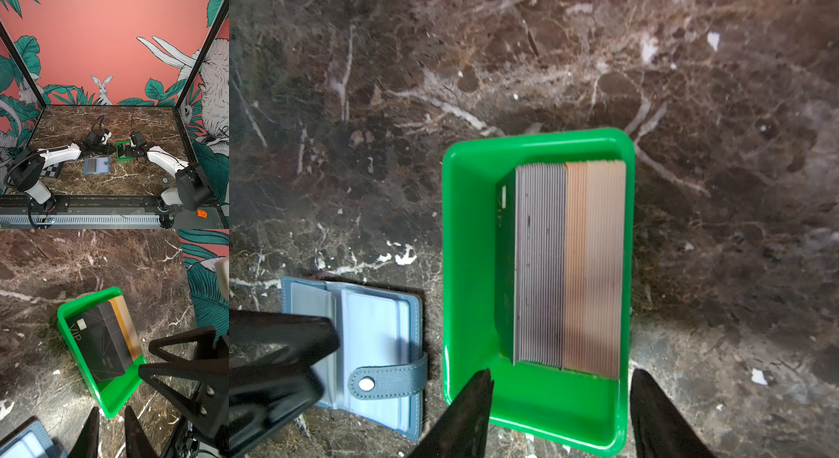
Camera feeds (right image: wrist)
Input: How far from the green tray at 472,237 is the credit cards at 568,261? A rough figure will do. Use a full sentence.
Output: In the real scene, the credit cards at 568,261 and the green tray at 472,237 are separated by 6cm, point to point.
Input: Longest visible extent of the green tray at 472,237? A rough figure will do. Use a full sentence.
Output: At its longest, the green tray at 472,237 measures roughly 13cm.
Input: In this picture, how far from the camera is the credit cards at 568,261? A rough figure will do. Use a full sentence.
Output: The credit cards at 568,261 is at a depth of 11cm.
